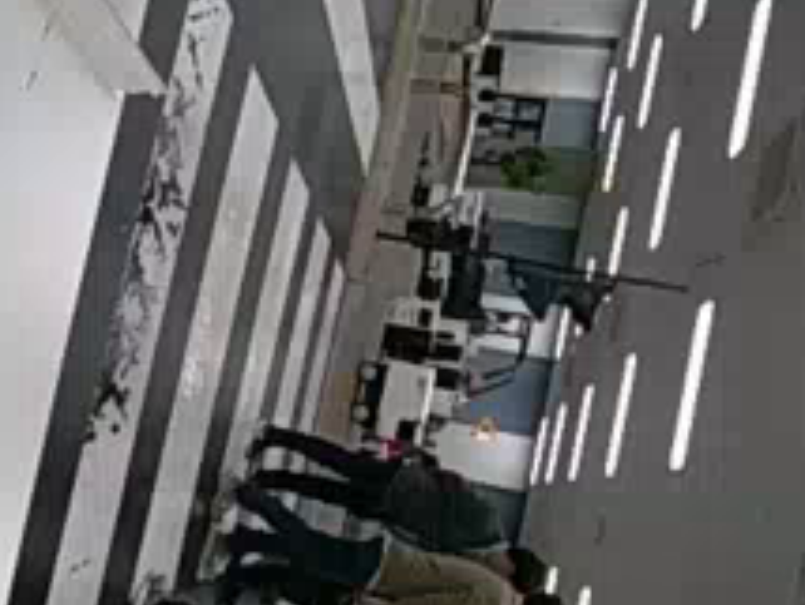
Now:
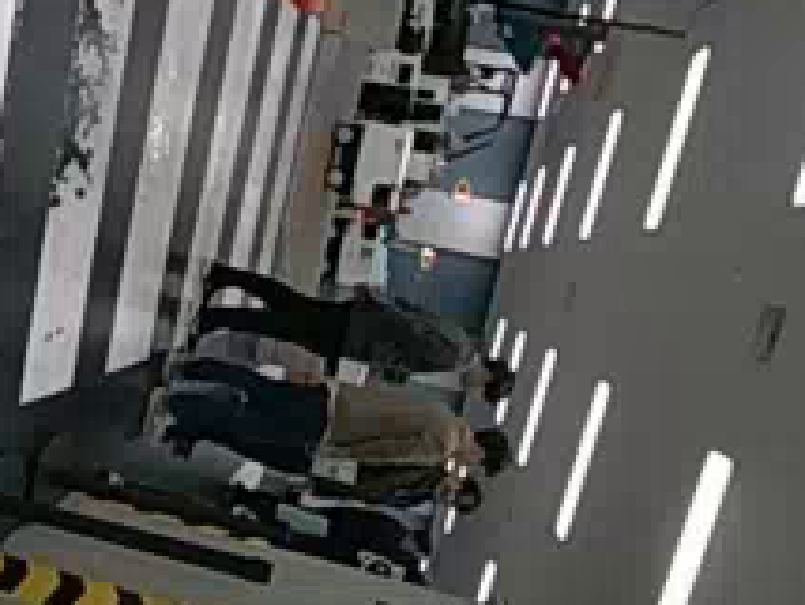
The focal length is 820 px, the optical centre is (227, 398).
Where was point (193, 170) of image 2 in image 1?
[224, 405]
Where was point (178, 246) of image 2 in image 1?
[207, 475]
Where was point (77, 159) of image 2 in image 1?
[114, 397]
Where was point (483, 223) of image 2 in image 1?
[507, 456]
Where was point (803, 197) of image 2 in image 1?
out of view
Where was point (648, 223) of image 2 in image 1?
[673, 463]
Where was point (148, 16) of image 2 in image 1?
[187, 271]
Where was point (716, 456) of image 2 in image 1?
out of view
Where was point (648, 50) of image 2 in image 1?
[655, 302]
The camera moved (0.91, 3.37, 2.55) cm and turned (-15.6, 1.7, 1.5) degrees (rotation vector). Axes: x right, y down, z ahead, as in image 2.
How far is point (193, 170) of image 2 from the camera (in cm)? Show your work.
Same point in image 1: (224, 405)
Lens distortion: small
Without the rotation = (224, 405) rotated by (15.6, -1.7, -1.5) degrees = (196, 177)
Disparity in y = 177 - 170 = 7 px, too small to triangulate
Estimated depth ~ 379.0 cm
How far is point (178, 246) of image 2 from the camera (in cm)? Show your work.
Same point in image 1: (207, 475)
Lens distortion: small
Without the rotation = (207, 475) rotated by (15.6, -1.7, -1.5) degrees = (181, 251)
Disparity in y = 251 - 246 = 5 px, too small to triangulate
Estimated depth ~ 385.2 cm
